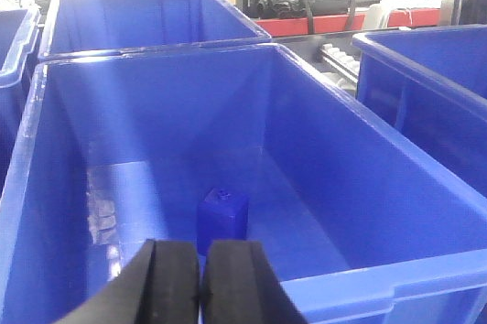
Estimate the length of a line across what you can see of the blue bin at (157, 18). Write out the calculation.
Actual size ≈ 34.9 cm
Edges: (44, 28), (240, 12)
Size in the image = √((240 - 44)² + (28 - 12)²) = 197 px
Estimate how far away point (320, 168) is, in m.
0.550
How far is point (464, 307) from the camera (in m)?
0.308
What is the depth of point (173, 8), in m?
1.074
